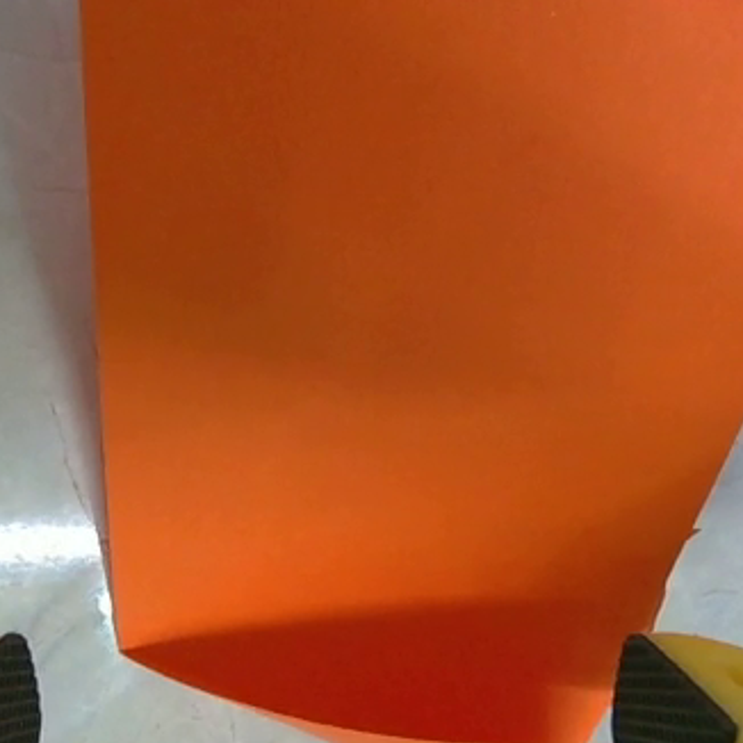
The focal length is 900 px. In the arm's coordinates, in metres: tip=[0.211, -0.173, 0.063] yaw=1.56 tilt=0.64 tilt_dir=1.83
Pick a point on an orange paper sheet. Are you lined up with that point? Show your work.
Orange paper sheet: at (468, 208)
Going straight down, the gripper lands at: (135, 516)
Error right in the image ≈ 0.041 m
Error up in the image ≈ 0.042 m
Image right, in the arm's axes = (cos(yaw), sin(yaw)) = (cos(1.56), sin(1.56)) = (0.011, 1.000)
Image up, in the arm's axes = (-sin(yaw), cos(yaw)) = (-1.000, 0.011)
Move = error right × image right + error up × image up = 0.041 × (0.011, 1.000) + 0.042 × (-1.000, 0.011) = (-0.042, 0.041) m
New position = tip + move = (0.211, -0.173) + (-0.042, 0.041) = (0.169, -0.132) m
Distance to move = √((-0.042)² + 0.041²) = 0.059 m
Lined up (within 0.02 m)? 0.059 ≥ 0.02, so no
